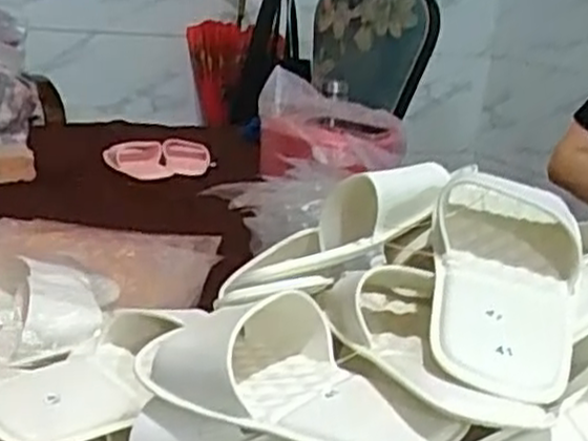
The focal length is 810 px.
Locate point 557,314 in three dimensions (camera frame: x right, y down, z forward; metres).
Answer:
(0.160, 0.057, 0.500)

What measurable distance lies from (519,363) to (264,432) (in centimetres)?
14.7

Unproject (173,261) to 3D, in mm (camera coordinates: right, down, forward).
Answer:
(-169, 58, 1135)

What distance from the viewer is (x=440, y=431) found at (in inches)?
16.94

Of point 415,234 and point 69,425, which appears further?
point 415,234

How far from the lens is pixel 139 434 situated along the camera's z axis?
515 millimetres

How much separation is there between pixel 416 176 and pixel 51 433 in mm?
335

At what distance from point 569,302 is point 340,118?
4.717 feet

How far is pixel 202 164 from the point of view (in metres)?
1.75

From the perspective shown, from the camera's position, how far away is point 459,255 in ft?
1.76

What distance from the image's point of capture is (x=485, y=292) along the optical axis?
50.6 cm

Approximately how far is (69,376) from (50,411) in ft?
0.15

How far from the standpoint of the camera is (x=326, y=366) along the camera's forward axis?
1.709ft

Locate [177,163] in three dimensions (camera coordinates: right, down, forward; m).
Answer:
(-0.248, -0.122, 1.731)

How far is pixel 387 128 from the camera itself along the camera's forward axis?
1728 millimetres

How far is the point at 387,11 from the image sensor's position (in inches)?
93.42

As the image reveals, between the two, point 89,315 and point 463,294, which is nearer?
point 463,294

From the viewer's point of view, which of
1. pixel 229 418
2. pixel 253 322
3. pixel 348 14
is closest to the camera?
pixel 229 418

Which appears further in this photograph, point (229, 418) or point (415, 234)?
point (415, 234)

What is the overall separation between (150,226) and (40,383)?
2.253 feet

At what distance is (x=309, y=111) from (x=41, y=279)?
1092 mm

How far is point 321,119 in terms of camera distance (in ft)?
6.19

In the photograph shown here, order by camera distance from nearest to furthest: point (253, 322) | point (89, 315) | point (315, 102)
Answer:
point (253, 322) → point (89, 315) → point (315, 102)
